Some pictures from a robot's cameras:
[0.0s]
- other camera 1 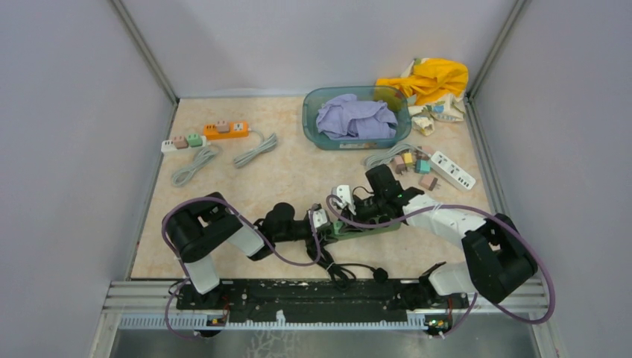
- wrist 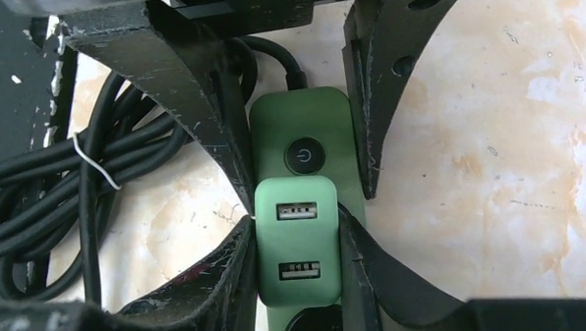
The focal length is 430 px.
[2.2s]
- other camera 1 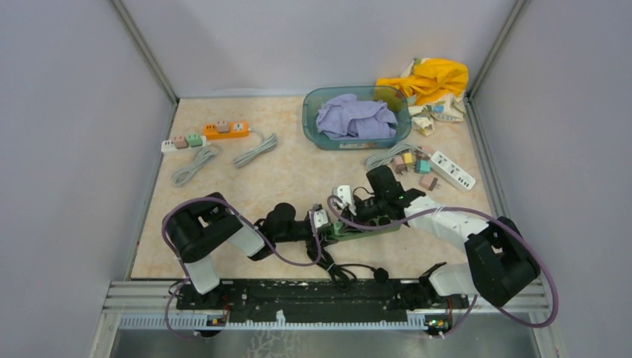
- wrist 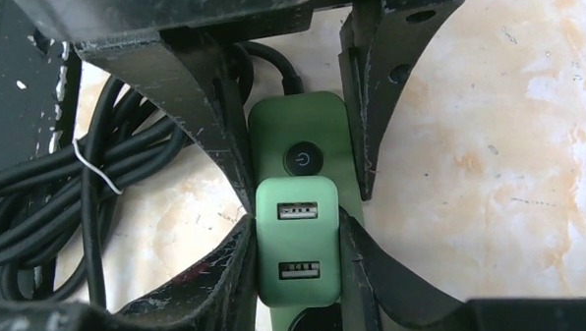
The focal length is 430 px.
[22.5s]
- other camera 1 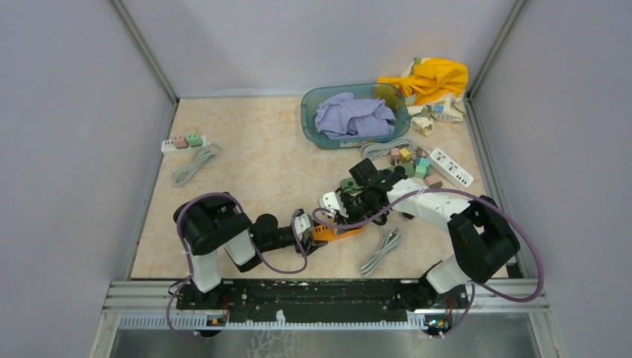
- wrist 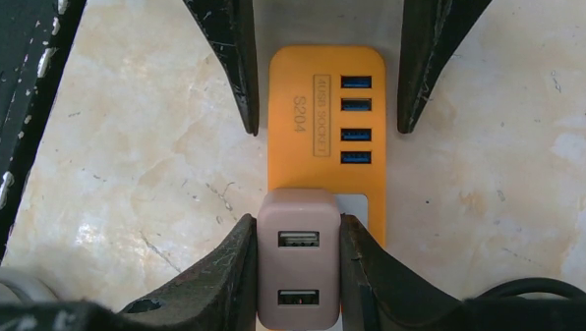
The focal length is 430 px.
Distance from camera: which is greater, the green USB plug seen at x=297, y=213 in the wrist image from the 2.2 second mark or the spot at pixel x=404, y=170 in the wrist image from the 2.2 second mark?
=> the spot at pixel x=404, y=170 in the wrist image from the 2.2 second mark
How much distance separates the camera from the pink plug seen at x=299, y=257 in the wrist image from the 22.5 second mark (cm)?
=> 12.7 centimetres
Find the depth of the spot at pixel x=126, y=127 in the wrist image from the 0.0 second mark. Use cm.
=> 20.7 centimetres
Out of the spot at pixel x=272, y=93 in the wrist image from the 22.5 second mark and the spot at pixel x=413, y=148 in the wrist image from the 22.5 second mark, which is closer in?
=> the spot at pixel x=272, y=93 in the wrist image from the 22.5 second mark
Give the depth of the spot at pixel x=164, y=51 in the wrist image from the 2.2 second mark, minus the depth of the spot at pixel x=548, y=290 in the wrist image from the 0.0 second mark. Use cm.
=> -8.7 centimetres
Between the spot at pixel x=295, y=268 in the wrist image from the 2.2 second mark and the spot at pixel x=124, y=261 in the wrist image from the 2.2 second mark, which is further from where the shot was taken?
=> the spot at pixel x=124, y=261 in the wrist image from the 2.2 second mark
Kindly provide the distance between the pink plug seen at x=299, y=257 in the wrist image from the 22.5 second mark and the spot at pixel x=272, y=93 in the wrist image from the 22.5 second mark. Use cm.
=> 7.3 centimetres
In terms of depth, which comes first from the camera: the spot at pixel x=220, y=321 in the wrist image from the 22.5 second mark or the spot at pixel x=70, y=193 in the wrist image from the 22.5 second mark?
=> the spot at pixel x=220, y=321 in the wrist image from the 22.5 second mark
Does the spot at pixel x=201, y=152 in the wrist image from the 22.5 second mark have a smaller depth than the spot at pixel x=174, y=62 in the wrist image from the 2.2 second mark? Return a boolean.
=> false
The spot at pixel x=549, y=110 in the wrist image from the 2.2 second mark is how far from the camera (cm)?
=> 21.0 centimetres
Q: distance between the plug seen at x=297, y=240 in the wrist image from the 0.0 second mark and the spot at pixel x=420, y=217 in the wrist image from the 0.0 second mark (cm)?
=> 9.9 centimetres
